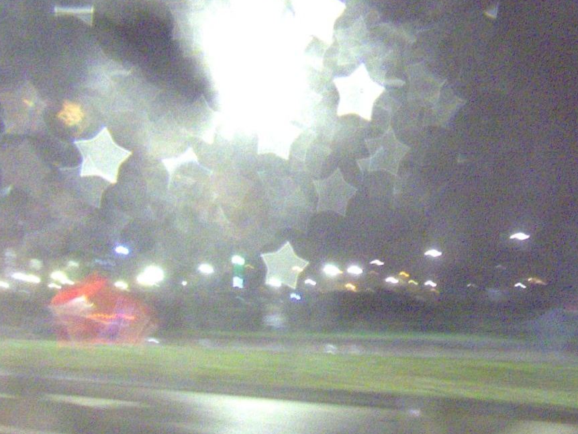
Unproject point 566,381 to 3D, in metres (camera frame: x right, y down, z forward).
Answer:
(4.06, 2.33, 9.40)

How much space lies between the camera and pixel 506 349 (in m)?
21.3

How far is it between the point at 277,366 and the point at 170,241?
2217cm

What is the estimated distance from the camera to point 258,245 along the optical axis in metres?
31.2

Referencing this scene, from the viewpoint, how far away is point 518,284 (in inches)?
2360

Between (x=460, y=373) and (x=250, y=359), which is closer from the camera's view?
(x=460, y=373)

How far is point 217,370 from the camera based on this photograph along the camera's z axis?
37.1 feet

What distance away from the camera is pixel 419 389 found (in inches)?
333

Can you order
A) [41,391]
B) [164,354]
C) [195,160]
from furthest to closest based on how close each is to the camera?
[195,160], [164,354], [41,391]

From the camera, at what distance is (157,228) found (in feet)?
110

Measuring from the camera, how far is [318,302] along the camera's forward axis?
69366 millimetres

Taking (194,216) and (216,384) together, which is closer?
(216,384)

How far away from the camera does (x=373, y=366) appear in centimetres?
1174

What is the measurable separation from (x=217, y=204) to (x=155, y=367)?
19.9 metres

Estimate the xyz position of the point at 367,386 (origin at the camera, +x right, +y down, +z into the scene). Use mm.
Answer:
(1075, 2236, 8900)

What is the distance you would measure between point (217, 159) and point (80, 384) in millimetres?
20616

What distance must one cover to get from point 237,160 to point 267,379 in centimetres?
2255

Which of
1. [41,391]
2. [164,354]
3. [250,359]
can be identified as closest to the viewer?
[41,391]

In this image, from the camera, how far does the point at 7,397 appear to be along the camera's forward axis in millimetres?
9955

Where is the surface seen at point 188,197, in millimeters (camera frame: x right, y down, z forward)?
(-4518, -814, 30977)

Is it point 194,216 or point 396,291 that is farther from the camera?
point 396,291

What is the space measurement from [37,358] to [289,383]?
26.9 feet

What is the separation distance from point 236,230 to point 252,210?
110 cm
